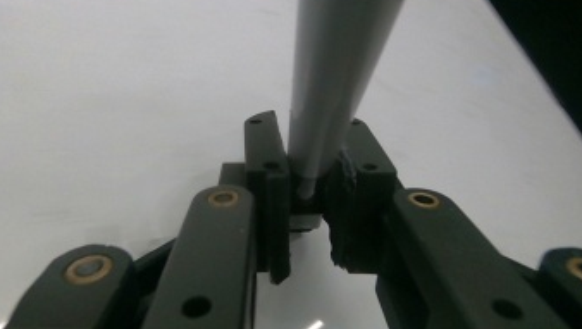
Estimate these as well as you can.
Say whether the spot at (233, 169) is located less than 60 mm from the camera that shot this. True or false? false
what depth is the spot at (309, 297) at 110 mm
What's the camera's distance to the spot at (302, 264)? 114 mm
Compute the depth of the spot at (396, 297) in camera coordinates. 77 mm
